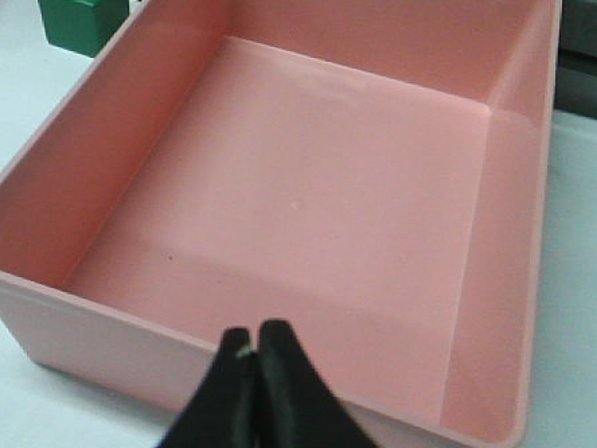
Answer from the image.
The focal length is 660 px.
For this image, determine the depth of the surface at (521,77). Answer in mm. 453 mm.
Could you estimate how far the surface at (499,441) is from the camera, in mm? 256 mm.
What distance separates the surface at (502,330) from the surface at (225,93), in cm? 27 cm.
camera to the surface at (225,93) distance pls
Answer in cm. 49 cm.
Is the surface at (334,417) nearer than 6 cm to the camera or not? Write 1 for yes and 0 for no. 0
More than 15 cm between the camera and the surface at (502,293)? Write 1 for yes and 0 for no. 1
